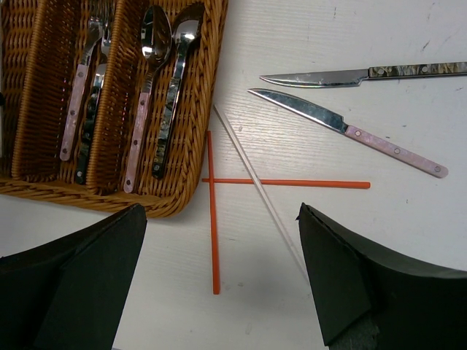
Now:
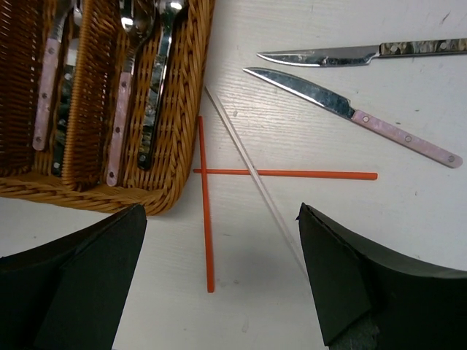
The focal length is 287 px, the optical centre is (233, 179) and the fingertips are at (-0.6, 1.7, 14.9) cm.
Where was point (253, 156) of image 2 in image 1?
[256, 166]
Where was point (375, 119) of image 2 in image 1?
[366, 134]
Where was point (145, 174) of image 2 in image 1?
[158, 183]
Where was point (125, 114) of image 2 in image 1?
[142, 129]
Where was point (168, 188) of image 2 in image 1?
[180, 192]
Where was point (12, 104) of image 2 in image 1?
[45, 120]
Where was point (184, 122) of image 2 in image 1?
[195, 134]
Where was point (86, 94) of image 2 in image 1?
[109, 110]
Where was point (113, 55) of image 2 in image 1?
[134, 78]
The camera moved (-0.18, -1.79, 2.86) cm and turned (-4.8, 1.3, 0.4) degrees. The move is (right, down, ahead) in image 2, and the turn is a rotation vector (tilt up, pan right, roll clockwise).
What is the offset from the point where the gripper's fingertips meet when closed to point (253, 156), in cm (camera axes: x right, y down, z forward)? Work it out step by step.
Same point in image 1: (256, 166)
Lens distortion: small
Corrected for the turn = (256, 166) rotated by (4.8, -1.3, -0.4) degrees = (249, 142)
Disparity in y = 142 - 156 = -14 px
Pixels from centre = 142 - 179 = -37 px
Depth = (focal length * move down - pixels from centre * move ahead) / disparity = (287 * (-1.79) - (-37) * 2.86) / (-14) = (-513.73 - (-105.82)) / (-14) = -407.91 / (-14) = 29.1 cm
Right of the camera = (x - centre x) * depth / focal length = (253 - 233) * 29.1 / 287 = 2.0 cm
Down from the camera = (y - centre y) * depth / focal length = (156 - 179) * 29.1 / 287 = -2.3 cm
From the fingertips = (right, down, depth) - fingertips = (2.0, -2.3, 29.1) - (-0.6, 1.7, 14.9) = (2.6, -4.0, 14.2) cm
Is that point where the fingertips would close? no
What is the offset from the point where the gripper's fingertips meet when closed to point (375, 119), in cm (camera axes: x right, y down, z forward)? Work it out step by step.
Same point in image 1: (366, 134)
Lens distortion: small
Corrected for the turn = (366, 134) rotated by (4.8, -1.3, -0.4) degrees = (360, 109)
Disparity in x = 360 - 375 = -15 px
Pixels from centre = 360 - 233 = 127 px
Depth = (focal length * move right - pixels from centre * move ahead) / disparity = (287 * (-0.18) - 127 * 2.86) / (-15) = (-51.66 - 363.22) / (-15) = -414.88 / (-15) = 27.7 cm
Right of the camera = (x - centre x) * depth / focal length = (375 - 233) * 27.7 / 287 = 13.7 cm
Down from the camera = (y - centre y) * depth / focal length = (119 - 179) * 27.7 / 287 = -5.8 cm
From the fingertips = (right, down, depth) - fingertips = (13.7, -5.8, 27.7) - (-0.6, 1.7, 14.9) = (14.3, -7.5, 12.8) cm
Is that point where the fingertips would close? no
